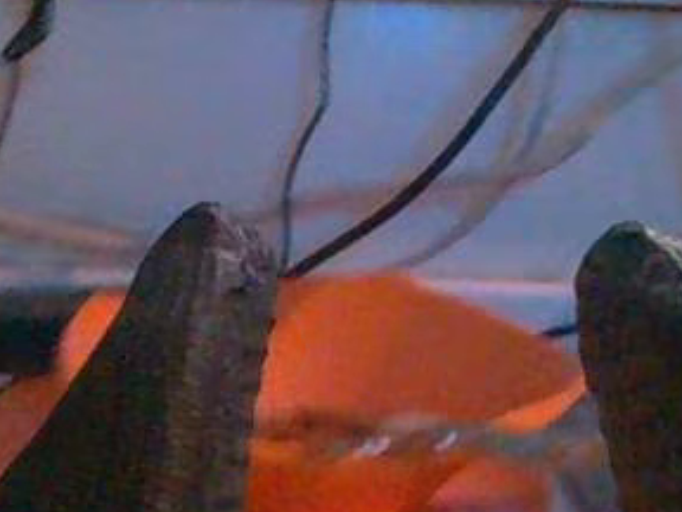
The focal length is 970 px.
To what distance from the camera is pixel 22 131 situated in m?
0.536

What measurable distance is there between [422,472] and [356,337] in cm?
12.5

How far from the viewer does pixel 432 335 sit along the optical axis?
44.7cm

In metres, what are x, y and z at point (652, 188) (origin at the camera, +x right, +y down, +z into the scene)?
(0.182, -0.040, 0.567)

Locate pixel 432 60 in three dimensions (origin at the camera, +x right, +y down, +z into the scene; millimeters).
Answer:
(50, -108, 531)

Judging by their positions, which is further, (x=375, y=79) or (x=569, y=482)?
(x=375, y=79)

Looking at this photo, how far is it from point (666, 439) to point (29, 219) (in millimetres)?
509

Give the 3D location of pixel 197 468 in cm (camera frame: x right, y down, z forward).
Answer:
(-1.0, 1.5, 7.0)

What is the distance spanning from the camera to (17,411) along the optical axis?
39.9cm

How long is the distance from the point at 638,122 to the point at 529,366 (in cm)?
21.9

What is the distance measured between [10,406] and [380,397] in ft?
0.525

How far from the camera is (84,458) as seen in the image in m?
0.068

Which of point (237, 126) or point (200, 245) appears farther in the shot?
point (237, 126)

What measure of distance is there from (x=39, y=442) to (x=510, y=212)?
51.4cm

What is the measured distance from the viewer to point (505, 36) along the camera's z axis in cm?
52.9

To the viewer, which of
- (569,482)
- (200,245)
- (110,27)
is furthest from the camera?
(110,27)

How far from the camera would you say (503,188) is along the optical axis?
564 mm

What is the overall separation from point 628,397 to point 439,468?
0.260m

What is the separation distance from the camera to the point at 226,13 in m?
0.521

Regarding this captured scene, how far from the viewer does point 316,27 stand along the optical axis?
524mm

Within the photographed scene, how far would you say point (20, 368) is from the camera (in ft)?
1.624

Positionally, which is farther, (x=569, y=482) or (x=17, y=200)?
(x=17, y=200)

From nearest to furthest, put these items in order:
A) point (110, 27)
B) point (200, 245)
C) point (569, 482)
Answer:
1. point (200, 245)
2. point (569, 482)
3. point (110, 27)
